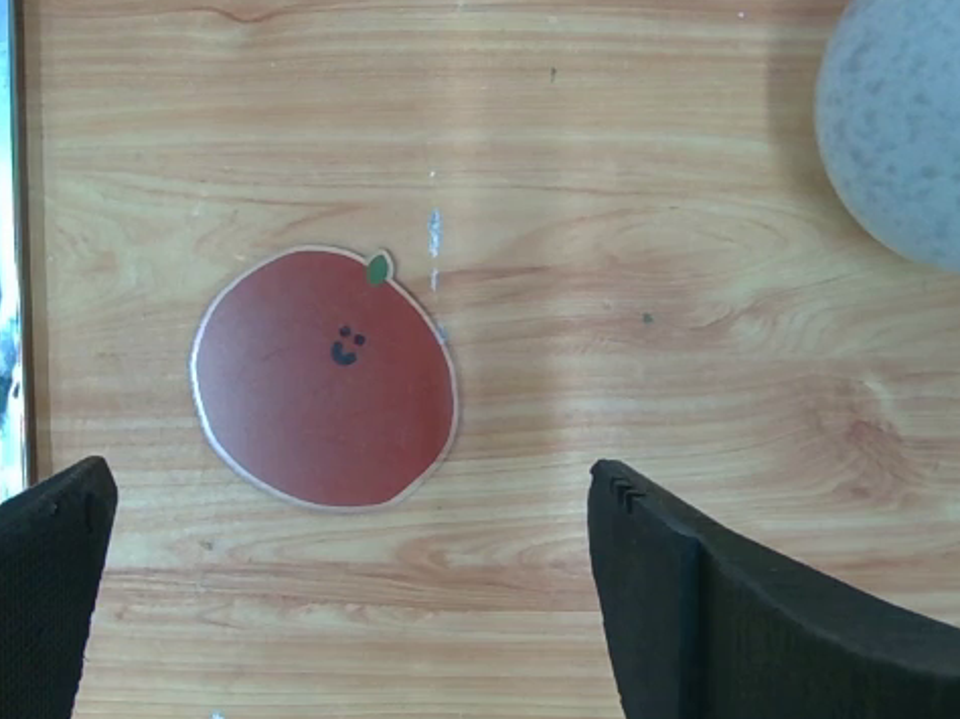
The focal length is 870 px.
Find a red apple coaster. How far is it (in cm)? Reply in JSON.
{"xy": [321, 355], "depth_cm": 28.1}
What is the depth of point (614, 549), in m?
0.13
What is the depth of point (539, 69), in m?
0.27
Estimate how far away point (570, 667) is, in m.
0.28
